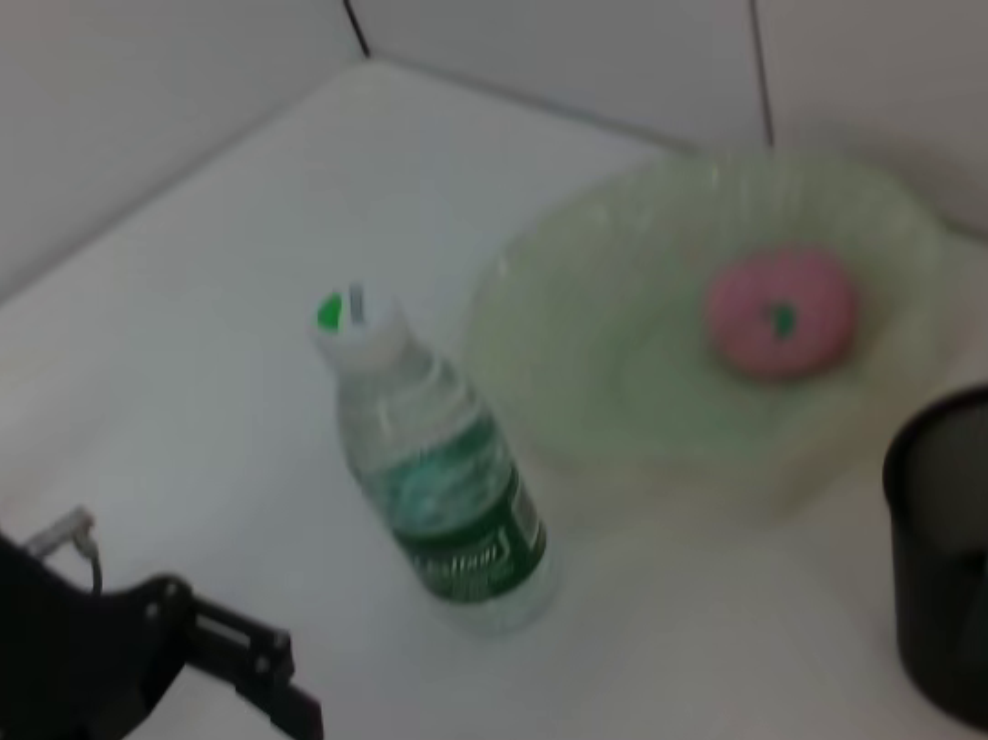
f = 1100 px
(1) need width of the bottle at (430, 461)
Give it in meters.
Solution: 0.057
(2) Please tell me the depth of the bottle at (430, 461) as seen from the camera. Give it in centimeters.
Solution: 39.9
